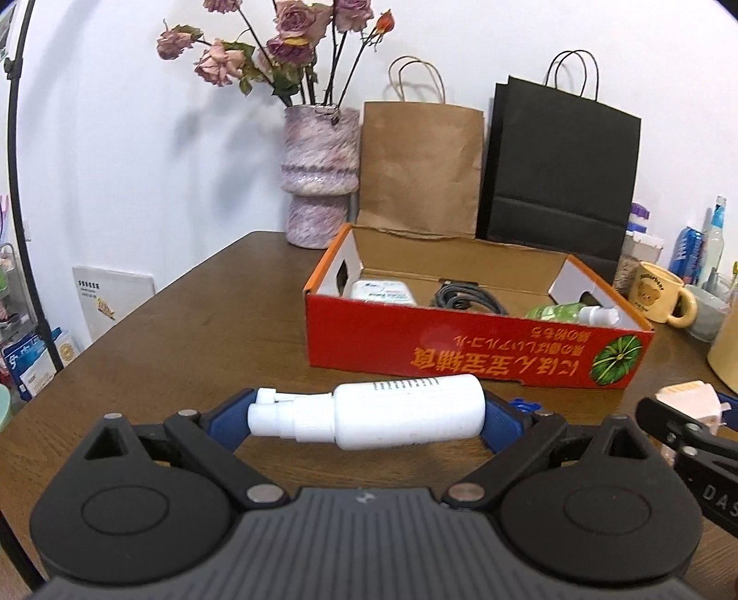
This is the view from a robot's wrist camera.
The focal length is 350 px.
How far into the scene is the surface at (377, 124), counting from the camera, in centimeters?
~52.0 centimeters
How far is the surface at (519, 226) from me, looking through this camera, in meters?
~0.489 meters
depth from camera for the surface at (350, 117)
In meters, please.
~0.478 meters
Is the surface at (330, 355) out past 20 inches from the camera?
nope
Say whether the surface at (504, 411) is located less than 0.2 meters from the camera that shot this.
yep
